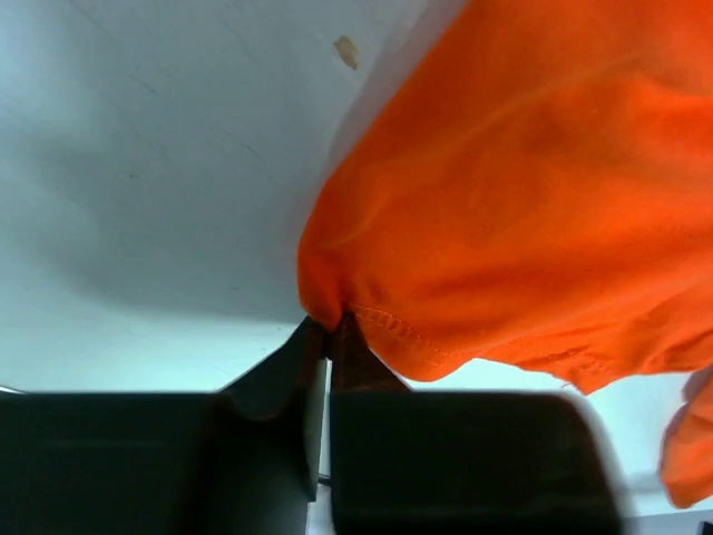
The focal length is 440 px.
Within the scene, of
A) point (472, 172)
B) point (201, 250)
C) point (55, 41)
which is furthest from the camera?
point (201, 250)

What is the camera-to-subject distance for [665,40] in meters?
0.076

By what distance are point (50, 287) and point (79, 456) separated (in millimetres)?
124

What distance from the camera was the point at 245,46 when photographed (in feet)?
0.250

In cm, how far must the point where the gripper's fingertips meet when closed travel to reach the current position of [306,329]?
2.8

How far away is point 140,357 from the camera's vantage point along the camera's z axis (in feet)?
0.568

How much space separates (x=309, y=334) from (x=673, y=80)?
9.6 cm

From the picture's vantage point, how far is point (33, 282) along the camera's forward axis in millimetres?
131

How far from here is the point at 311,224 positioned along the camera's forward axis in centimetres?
11.3

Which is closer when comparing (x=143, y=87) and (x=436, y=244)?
(x=143, y=87)

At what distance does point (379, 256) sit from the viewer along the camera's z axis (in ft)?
0.387

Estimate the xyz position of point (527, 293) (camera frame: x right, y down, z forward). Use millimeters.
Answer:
(53, 6, 128)

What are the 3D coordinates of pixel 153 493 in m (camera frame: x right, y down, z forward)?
(-0.014, 0.015, 0.030)

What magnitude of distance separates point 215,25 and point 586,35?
64 millimetres

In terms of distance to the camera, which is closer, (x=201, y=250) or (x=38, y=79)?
(x=38, y=79)

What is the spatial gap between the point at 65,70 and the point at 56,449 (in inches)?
2.94

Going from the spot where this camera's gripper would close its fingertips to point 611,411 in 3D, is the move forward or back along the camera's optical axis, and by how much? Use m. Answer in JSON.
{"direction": "forward", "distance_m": 0.081}

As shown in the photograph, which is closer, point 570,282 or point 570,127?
point 570,127

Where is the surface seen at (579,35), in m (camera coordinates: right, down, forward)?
(0.041, -0.042, 0.076)

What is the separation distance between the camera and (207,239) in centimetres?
11.7

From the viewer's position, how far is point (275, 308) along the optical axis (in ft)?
0.479

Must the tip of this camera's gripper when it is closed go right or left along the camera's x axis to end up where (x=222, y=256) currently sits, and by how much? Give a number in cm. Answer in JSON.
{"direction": "left", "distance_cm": 3.0}

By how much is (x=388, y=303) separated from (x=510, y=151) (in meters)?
0.058

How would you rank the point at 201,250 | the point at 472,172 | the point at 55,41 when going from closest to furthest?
the point at 55,41
the point at 472,172
the point at 201,250

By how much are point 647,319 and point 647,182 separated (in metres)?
0.070

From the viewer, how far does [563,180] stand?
9.9 cm

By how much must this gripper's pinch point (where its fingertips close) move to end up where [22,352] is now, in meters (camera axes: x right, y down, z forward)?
(-0.121, 0.015, 0.019)
